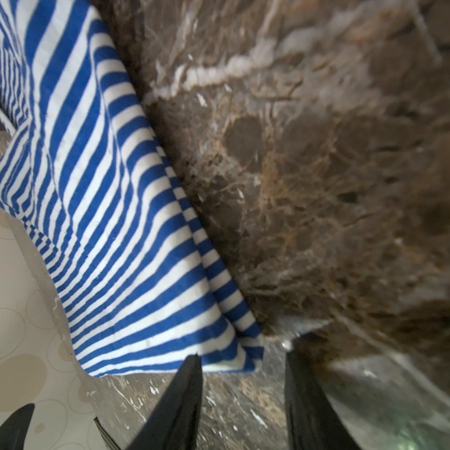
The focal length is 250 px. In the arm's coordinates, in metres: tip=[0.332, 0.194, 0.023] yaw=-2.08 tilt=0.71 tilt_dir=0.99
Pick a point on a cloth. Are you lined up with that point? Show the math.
Cloth: pixel (82, 177)
Where the gripper would land, going straight down: (247, 364)
Error right in the image ≈ -0.107 m
Error up in the image ≈ 0.052 m
Image right, in the arm's axes = (cos(yaw), sin(yaw)) = (cos(-2.08), sin(-2.08)) = (-0.487, -0.873)
Image up, in the arm's axes = (-sin(yaw), cos(yaw)) = (0.873, -0.487)
Move = error right × image right + error up × image up = -0.107 × (-0.487, -0.873) + 0.052 × (0.873, -0.487) = (0.098, 0.068) m
New position = tip + move = (0.332, 0.194) + (0.098, 0.068) = (0.430, 0.262) m
Distance to move = √(0.098² + 0.068²) = 0.119 m
Lined up (within 0.02 m)? 0.119 ≥ 0.02, so no
